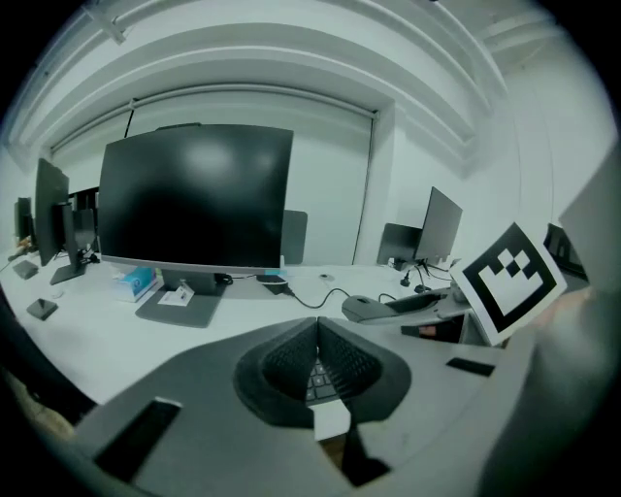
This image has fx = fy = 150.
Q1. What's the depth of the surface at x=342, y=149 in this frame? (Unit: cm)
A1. 82.3cm

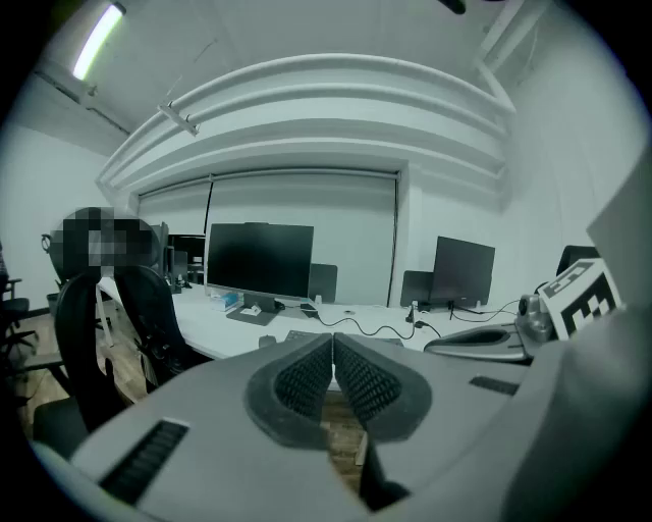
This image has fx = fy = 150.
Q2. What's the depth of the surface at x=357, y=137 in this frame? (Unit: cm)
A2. 97.3cm

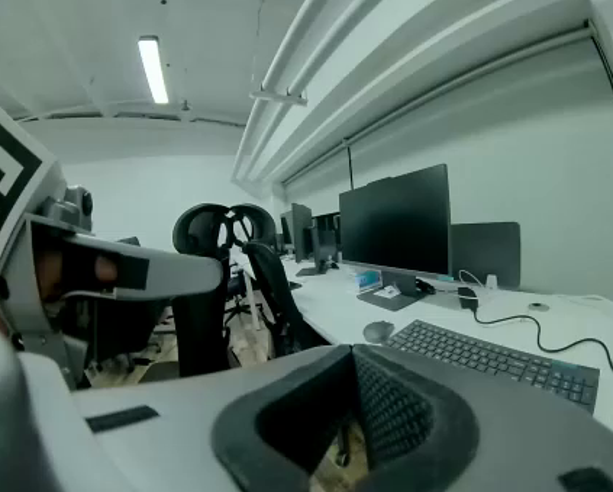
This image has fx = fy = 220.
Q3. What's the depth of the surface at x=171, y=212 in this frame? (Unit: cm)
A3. 360.1cm

